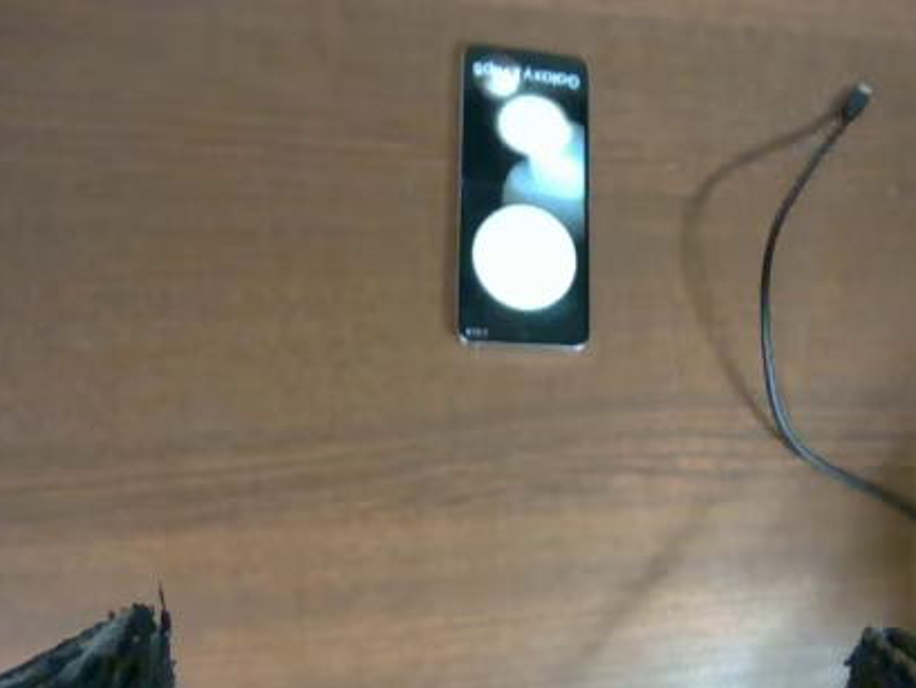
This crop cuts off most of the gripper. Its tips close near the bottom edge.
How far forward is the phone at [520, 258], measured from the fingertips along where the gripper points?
31.3cm from the fingertips.
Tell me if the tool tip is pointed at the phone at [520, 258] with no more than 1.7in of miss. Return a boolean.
True
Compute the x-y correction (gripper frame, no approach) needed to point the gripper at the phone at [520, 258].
Shift 0.3cm left and 2.9cm down.
